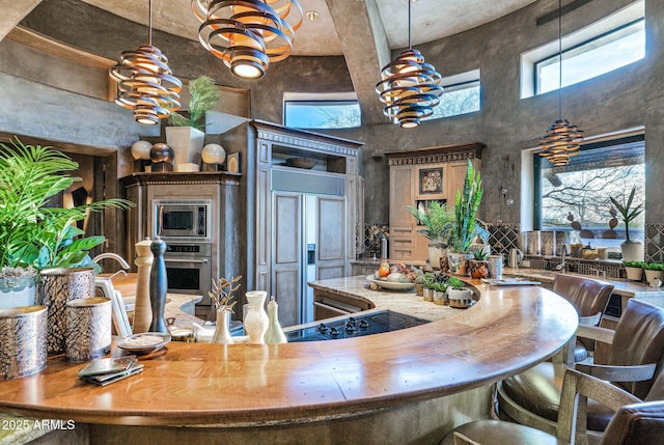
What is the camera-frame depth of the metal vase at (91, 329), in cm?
106.2
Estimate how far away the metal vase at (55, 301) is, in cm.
110.1
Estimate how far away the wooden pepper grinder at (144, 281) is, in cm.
131.8
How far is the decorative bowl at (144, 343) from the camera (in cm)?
115.3
